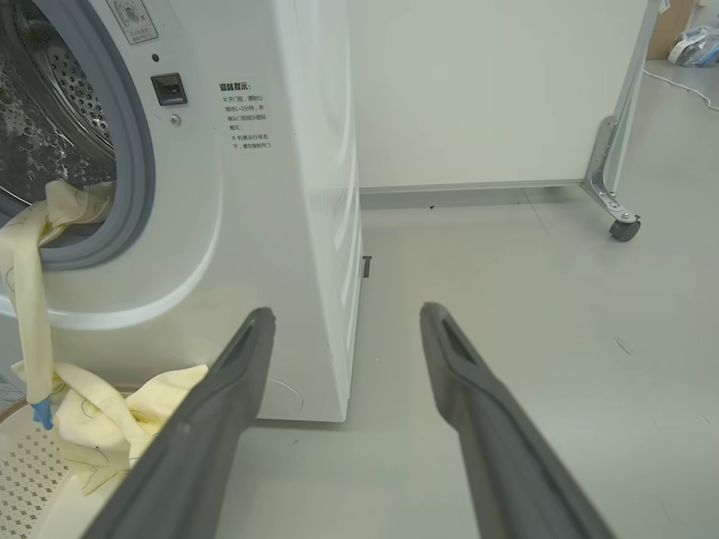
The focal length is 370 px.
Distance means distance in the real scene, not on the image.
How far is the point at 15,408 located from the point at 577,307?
0.915m

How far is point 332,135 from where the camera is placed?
40.5cm

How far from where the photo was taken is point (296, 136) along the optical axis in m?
0.274

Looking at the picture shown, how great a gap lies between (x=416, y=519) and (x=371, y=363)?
24.2cm

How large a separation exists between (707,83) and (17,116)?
97.52 inches

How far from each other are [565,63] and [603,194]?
32.5 centimetres

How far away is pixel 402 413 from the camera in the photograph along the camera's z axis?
566 millimetres

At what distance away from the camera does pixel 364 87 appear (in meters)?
0.829

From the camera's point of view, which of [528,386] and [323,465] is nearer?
[323,465]

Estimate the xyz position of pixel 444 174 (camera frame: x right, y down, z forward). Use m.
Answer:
(0.221, -0.247, 0.969)

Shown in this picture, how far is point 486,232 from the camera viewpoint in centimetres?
93.1

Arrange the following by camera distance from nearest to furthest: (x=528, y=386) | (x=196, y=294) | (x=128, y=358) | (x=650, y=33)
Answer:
(x=196, y=294)
(x=128, y=358)
(x=528, y=386)
(x=650, y=33)

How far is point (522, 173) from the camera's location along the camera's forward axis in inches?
38.11

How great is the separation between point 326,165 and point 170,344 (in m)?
0.284

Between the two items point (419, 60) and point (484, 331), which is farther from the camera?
point (419, 60)

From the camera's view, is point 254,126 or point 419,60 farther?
point 419,60

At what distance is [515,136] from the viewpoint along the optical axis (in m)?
0.907

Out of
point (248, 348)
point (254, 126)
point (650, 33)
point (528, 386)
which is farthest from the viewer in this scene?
point (650, 33)

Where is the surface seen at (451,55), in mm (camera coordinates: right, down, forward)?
(197, -460, 792)

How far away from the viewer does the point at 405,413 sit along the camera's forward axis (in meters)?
0.565

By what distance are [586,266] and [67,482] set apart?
1.017 m

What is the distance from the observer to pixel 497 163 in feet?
3.120

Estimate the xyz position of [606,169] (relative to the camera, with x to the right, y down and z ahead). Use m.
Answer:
(0.631, -0.256, 0.951)
